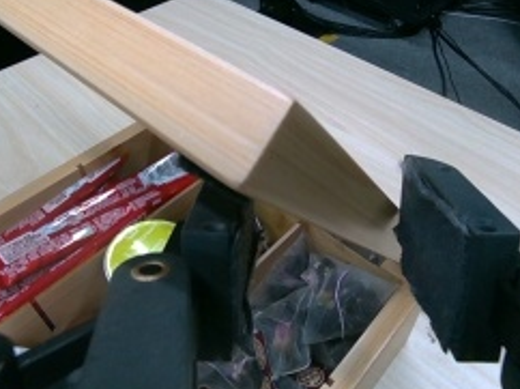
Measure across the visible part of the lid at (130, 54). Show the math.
Real span ≈ 1.4 cm
Endpoints: (106, 98), (149, 21)
Span in the image = √((149 - 106)² + (98 - 21)²) = 88 px
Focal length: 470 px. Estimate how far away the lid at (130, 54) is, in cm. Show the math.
Depth = focal length · real span / span in the image = 470 · 1.4 / 88 = 7.5 cm
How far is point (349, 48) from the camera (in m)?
1.739
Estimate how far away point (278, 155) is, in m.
0.064
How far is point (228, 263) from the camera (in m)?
0.071
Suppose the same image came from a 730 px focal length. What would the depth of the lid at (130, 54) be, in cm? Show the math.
Depth = focal length · real span / span in the image = 730 · 1.4 / 88 = 11.6 cm
